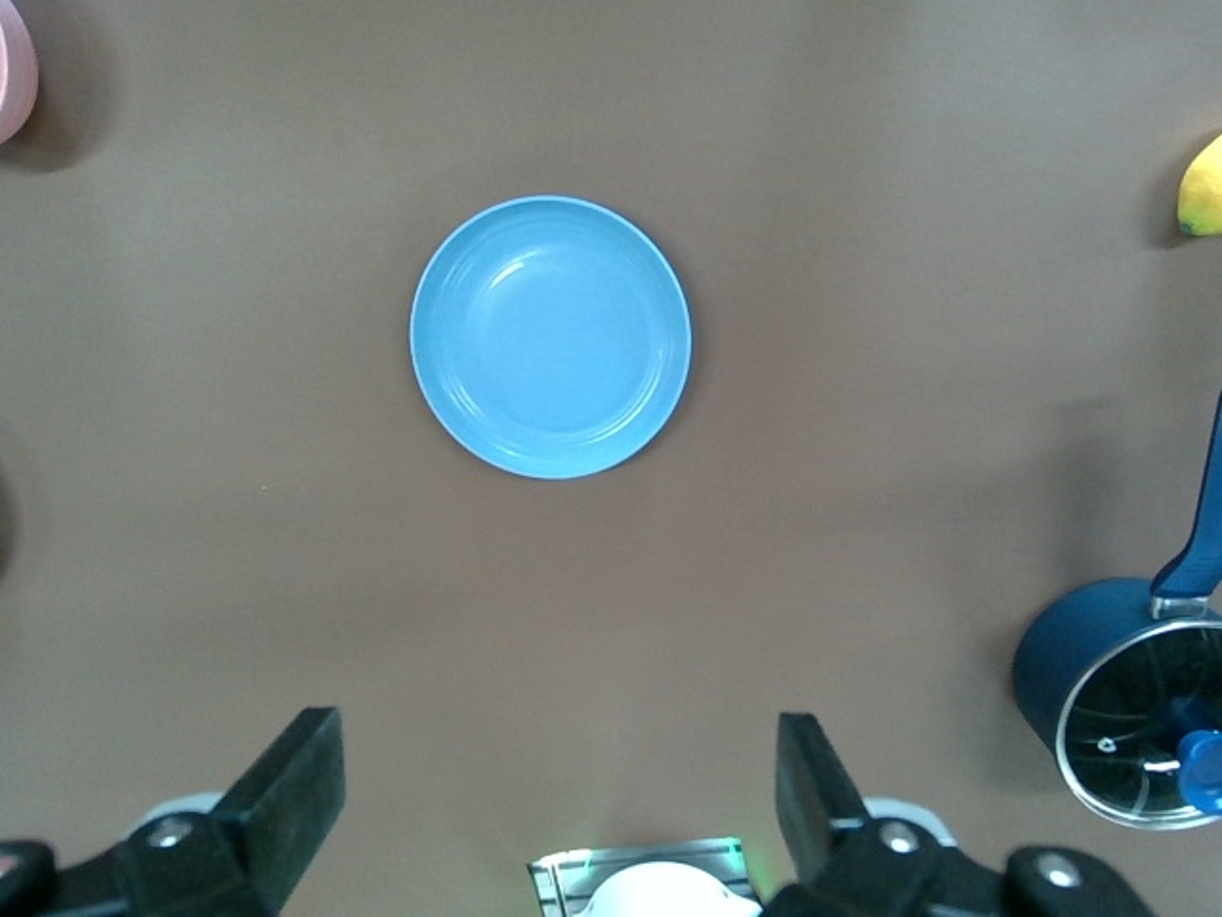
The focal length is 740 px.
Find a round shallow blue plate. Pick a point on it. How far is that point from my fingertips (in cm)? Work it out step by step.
Where the fingertips would meet: pixel (567, 730), depth ≈ 16.4 cm
Round shallow blue plate: pixel (548, 335), depth ≈ 54.1 cm
Ahead = object depth − fingertip depth = 54.1 − 16.4 = 37.7 cm
Right of the fingertips ≈ -3.8 cm
Down from the fingertips ≈ -15.2 cm
Distance = √(ahead² + right² + down²) = √(37.7² + (-3.8)² + (-15.2)²) = 40.8 cm
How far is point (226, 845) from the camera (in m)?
0.109
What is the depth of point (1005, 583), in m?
0.584
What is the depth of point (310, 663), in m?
0.631
